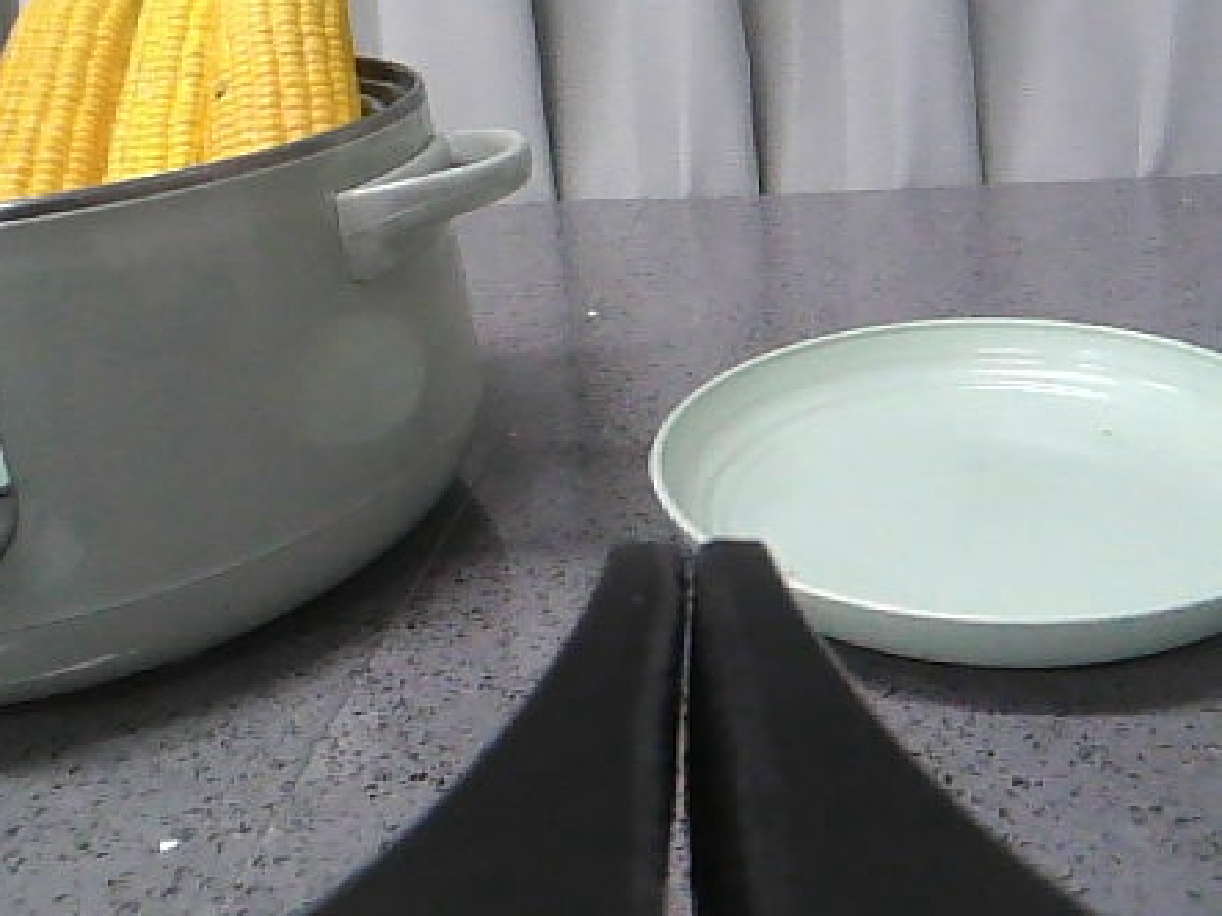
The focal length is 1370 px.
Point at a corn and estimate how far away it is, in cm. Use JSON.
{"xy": [39, 139], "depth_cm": 44.5}
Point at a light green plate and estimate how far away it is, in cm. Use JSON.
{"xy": [972, 489], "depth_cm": 41.7}
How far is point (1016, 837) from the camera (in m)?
0.286
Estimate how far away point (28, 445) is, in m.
0.312
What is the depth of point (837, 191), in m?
0.806
